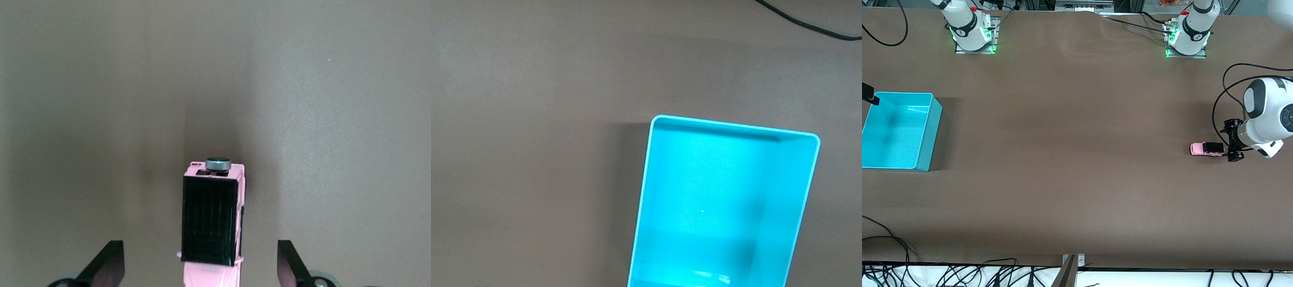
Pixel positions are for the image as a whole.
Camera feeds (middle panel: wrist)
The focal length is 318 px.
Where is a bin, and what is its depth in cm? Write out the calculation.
Position in the image: (789, 228)
Edges: (638, 212), (798, 235)
Size in pixels = √((798 − 638)² + (235 − 212)²) = 162 px
True size ≈ 24.2 cm
Distance from the camera = focal length × true size ÷ size in pixels = 318 × 24.2 ÷ 162 = 47.5 cm
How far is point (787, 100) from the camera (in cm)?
50.9
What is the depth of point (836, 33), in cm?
48.8
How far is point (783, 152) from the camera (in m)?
0.499
